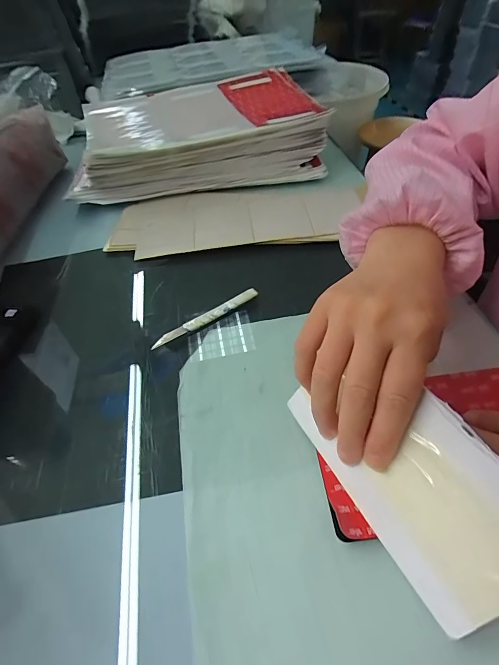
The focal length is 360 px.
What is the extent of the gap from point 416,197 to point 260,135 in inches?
11.06

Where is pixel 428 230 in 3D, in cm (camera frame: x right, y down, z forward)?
(12.3, -7.0, 24.7)

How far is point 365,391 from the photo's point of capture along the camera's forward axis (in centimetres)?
19.5

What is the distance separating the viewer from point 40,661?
27.6 centimetres

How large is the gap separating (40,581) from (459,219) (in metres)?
0.435

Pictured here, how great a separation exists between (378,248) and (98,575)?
371 millimetres

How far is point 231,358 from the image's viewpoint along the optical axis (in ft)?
1.017

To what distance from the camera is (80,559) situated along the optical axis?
0.330 metres

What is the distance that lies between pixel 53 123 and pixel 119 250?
37.4 cm

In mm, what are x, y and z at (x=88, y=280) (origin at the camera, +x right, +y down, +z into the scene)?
(-182, -58, 407)

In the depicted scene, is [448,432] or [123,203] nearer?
[448,432]

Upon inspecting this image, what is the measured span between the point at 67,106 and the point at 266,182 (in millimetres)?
445

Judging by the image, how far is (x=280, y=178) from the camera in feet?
1.593

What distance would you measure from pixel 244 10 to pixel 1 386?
7.650 ft

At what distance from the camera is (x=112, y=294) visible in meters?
0.415

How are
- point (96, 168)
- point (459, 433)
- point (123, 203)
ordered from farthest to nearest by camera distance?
point (123, 203) → point (96, 168) → point (459, 433)

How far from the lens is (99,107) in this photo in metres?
0.548

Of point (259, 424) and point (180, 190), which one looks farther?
point (180, 190)

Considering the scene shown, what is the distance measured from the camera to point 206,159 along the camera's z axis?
45.3 cm

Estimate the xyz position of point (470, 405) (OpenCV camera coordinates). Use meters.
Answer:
(0.157, 0.052, 0.256)

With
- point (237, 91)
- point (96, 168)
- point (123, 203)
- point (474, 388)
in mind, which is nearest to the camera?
point (474, 388)

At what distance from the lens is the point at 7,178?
445mm

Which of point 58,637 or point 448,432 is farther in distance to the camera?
point 58,637
